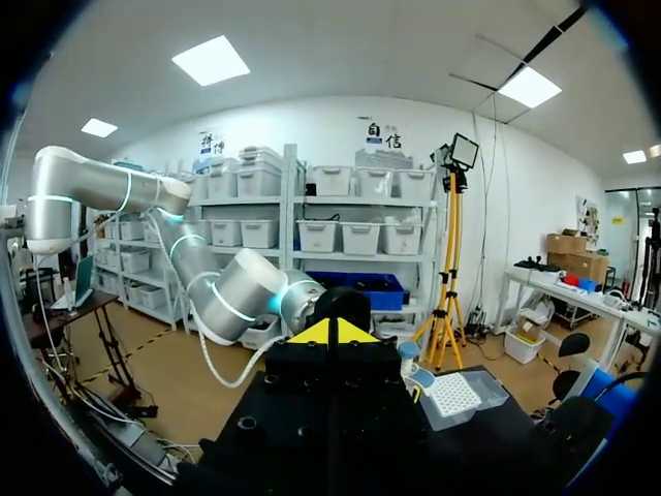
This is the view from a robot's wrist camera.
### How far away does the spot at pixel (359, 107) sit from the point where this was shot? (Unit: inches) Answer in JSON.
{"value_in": 80.1}

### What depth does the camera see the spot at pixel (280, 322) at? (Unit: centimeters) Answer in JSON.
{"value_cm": 182.8}

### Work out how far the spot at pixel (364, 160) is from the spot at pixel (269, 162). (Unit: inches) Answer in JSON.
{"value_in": 36.6}

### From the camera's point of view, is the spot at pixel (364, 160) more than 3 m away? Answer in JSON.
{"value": false}

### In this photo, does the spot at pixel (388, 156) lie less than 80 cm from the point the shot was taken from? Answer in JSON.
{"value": false}

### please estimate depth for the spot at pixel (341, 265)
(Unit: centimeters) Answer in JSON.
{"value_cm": 216.1}

